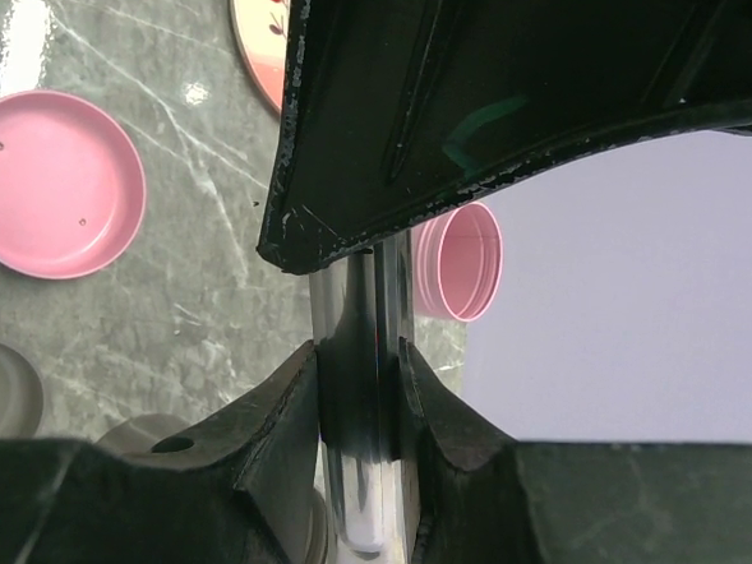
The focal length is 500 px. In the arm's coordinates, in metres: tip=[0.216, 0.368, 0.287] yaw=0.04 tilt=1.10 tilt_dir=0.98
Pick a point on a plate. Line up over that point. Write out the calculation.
Plate: at (258, 41)
Spot straight below the gripper: (55, 294)
Gap right in the image ≈ 0.157 m
Gap up in the image ≈ 0.207 m
Image right, in the arm's axes = (cos(yaw), sin(yaw)) = (cos(0.04), sin(0.04)) = (0.999, 0.040)
Image up, in the arm's axes = (-sin(yaw), cos(yaw)) = (-0.040, 0.999)
Move = gap right × image right + gap up × image up = 0.157 × (0.999, 0.040) + 0.207 × (-0.040, 0.999) = (0.149, 0.213) m
Target = tip + move = (0.216, 0.368) + (0.149, 0.213) = (0.365, 0.581) m
Length of the move = √(0.149² + 0.213²) = 0.260 m
Lined up already (within 0.02 m)? 0.260 ≥ 0.02, so no
